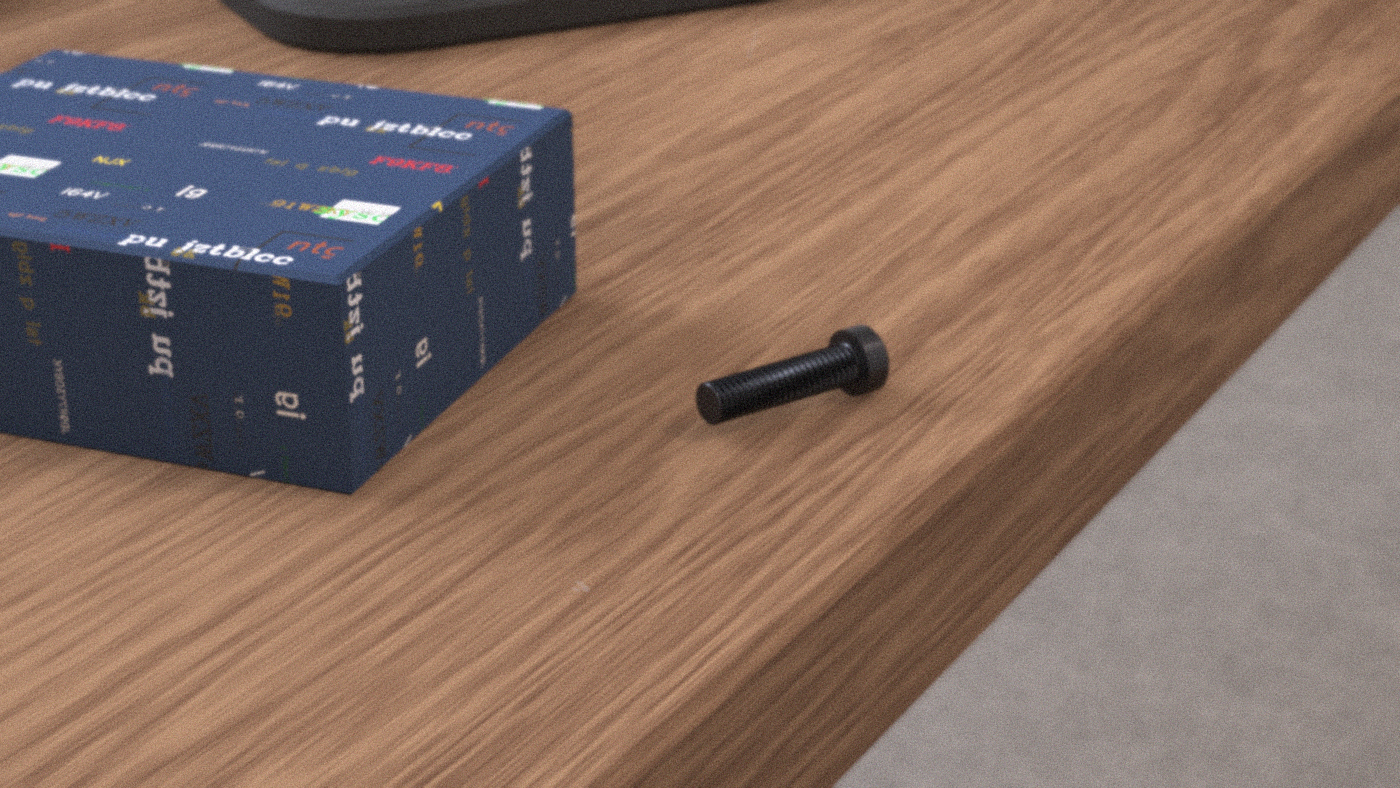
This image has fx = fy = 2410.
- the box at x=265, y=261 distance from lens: 0.292 m.
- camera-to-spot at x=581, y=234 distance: 0.384 m.
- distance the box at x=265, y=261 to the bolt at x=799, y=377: 0.072 m.
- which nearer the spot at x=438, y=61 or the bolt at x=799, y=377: The bolt at x=799, y=377.
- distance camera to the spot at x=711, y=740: 0.259 m.
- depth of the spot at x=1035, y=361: 0.338 m.
